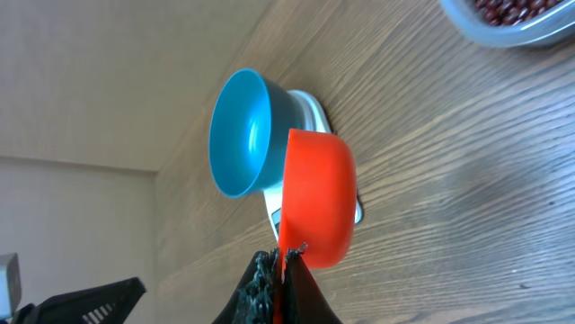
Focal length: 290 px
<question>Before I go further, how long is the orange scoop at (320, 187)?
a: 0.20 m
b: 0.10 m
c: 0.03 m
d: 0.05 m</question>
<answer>d: 0.05 m</answer>
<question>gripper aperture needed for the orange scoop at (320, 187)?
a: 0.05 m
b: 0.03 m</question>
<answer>b: 0.03 m</answer>
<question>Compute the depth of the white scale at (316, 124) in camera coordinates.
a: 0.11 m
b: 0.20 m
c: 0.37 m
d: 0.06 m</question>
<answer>c: 0.37 m</answer>
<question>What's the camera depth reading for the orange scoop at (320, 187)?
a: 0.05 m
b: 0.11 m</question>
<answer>b: 0.11 m</answer>
